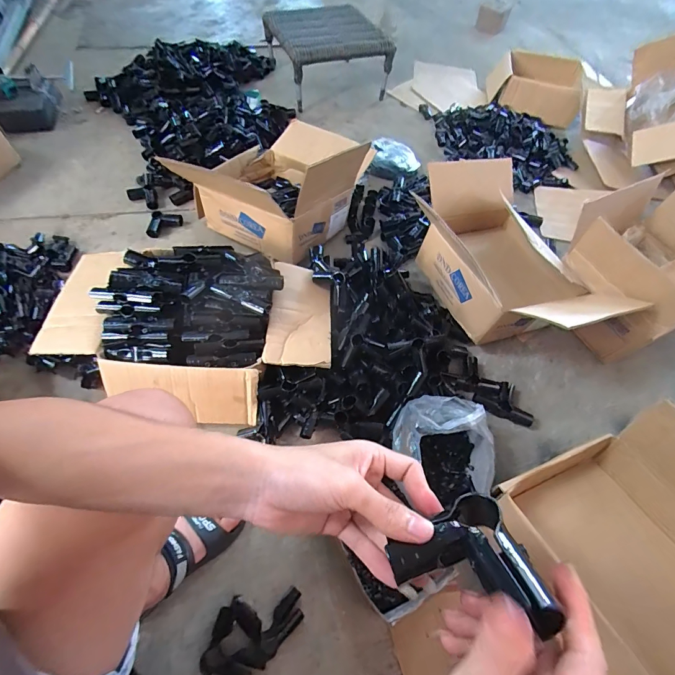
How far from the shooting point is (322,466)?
10.01 inches

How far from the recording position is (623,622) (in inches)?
22.61

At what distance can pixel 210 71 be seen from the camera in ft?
4.604

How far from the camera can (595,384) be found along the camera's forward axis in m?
0.894

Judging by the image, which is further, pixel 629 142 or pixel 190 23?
pixel 190 23

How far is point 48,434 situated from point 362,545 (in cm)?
24.8

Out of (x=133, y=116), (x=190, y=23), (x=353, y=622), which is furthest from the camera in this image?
(x=190, y=23)

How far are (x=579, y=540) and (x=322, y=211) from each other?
2.899ft

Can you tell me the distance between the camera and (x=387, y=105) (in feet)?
5.036

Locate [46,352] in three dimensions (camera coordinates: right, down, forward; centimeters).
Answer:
(-56.2, 2.9, 68.9)

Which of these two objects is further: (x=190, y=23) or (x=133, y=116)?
(x=190, y=23)

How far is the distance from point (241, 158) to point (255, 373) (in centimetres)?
69.3

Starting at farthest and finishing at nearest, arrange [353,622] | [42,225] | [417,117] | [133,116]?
[417,117]
[133,116]
[42,225]
[353,622]

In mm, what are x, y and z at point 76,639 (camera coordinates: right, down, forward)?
(-258, 299, 353)

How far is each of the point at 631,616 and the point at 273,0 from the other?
119.50 inches

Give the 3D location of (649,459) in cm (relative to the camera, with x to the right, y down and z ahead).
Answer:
(54.5, 21.3, 62.4)

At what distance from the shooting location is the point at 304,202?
2.752 ft

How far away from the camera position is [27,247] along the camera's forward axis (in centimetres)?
94.9

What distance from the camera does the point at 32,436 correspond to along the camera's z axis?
26.0cm

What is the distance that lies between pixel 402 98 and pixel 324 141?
67.4 cm

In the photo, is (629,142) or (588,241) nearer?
(588,241)

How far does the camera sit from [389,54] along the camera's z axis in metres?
1.397

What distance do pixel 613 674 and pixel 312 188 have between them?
94.5 cm
